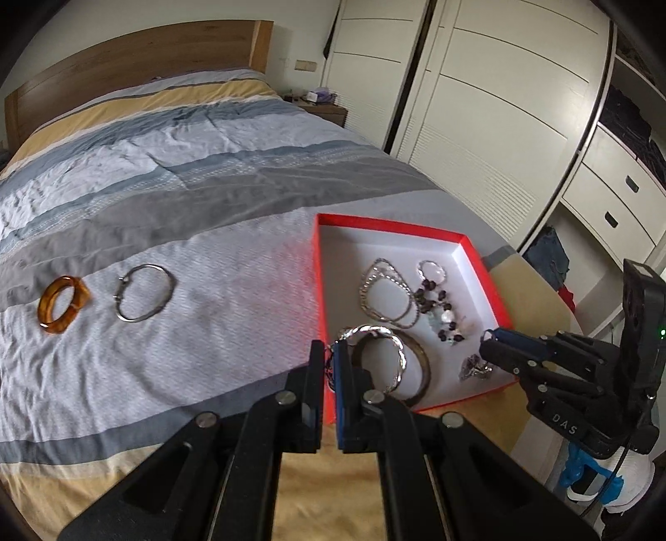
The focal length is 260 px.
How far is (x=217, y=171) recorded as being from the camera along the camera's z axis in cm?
38.3

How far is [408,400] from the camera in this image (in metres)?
0.194

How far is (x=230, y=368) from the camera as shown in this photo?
0.184m

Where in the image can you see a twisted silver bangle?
[395, 340]

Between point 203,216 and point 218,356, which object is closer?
point 218,356

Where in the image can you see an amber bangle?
[62,303]

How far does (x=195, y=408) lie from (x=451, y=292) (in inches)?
11.65

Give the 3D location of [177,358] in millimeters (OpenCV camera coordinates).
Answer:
(-125, 64, 176)

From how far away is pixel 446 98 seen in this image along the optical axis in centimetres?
90.8

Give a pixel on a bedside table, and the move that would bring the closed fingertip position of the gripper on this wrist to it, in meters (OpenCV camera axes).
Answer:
(321, 109), offset (-0.051, -1.129, 1.250)

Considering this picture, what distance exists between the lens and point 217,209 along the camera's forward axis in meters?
0.305

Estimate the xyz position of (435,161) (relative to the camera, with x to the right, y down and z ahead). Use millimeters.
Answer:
(539, -603, 1119)

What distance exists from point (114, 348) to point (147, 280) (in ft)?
0.268

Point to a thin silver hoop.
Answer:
(143, 298)

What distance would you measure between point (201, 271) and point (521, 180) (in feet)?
3.760

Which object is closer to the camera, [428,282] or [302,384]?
[302,384]

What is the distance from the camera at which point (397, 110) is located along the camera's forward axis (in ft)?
3.864

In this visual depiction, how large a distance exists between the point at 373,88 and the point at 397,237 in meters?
1.455

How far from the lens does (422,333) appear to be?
24.6 cm

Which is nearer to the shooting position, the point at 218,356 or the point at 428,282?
the point at 218,356

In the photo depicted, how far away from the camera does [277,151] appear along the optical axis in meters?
0.490
